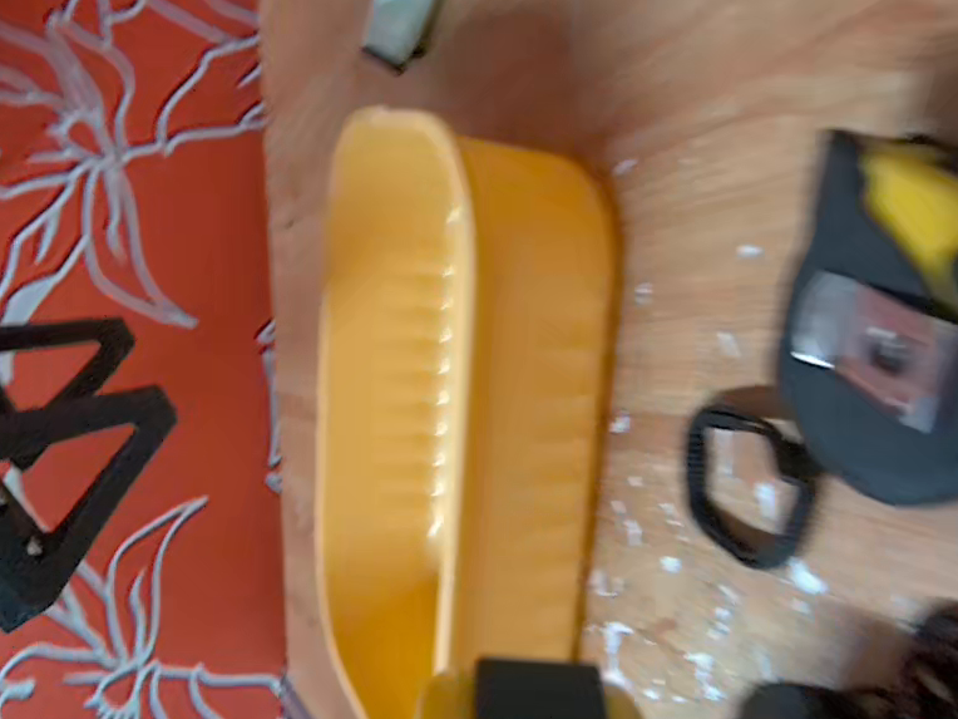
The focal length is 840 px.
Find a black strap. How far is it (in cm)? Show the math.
Location: (739, 412)
Opposite edges: (703, 407), (793, 554)
Apparent size = √((793 - 703)² + (554 - 407)²) = 172 px
Real size ≈ 4.9 cm
Distance from the camera = focal length × real size / apparent size = 840 × 4.9 / 172 = 23.9 cm
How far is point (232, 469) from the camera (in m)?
0.849
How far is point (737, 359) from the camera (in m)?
0.249
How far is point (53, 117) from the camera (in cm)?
76.8
